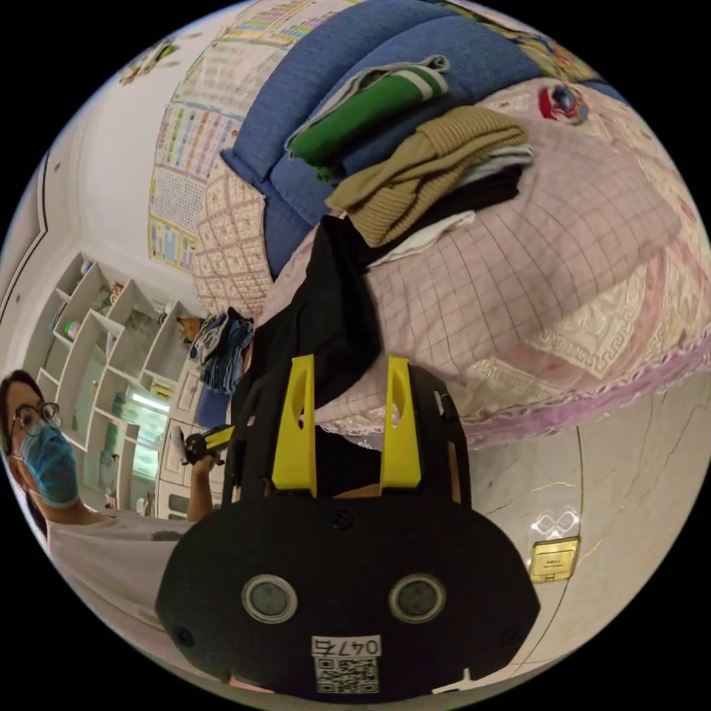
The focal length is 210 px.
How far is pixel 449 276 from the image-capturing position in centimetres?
19.9

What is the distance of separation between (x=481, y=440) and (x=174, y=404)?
2.048 meters

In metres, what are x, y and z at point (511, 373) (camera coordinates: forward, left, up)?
(0.170, -0.148, -0.012)

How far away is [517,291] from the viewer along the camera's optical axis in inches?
5.53

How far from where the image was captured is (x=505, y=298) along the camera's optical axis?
149 mm

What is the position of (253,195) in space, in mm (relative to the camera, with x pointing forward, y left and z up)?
(646, 444, 703)

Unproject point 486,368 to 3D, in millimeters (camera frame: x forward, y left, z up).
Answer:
(179, -123, -7)

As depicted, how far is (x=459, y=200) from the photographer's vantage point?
0.191 meters

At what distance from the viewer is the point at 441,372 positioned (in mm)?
201

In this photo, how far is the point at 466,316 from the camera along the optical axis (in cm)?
17.8

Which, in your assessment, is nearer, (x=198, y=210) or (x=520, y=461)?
(x=520, y=461)

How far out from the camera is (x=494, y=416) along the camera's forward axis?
0.673 ft

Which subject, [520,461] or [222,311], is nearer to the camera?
[520,461]

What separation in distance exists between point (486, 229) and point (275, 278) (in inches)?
39.49

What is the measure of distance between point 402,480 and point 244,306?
136.2 cm

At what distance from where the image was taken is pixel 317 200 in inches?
23.62

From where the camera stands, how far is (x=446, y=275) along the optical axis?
0.202 meters

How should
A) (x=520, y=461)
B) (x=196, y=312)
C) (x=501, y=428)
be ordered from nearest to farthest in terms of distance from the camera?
(x=501, y=428)
(x=520, y=461)
(x=196, y=312)

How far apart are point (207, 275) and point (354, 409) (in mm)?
1376

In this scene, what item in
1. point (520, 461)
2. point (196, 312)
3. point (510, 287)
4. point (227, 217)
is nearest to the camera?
point (510, 287)

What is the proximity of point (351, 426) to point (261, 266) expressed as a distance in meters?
0.909

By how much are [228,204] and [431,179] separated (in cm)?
97.8

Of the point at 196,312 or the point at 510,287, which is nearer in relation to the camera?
the point at 510,287
